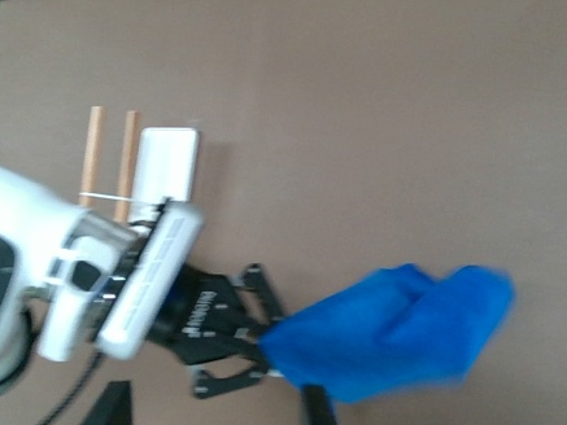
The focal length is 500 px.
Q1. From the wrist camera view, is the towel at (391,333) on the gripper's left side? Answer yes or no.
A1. no

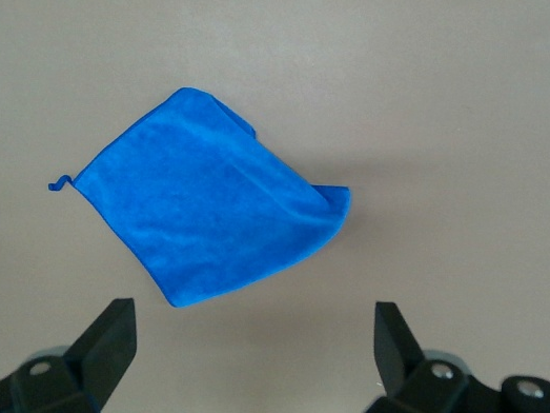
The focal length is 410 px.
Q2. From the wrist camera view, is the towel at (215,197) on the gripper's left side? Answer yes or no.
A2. yes

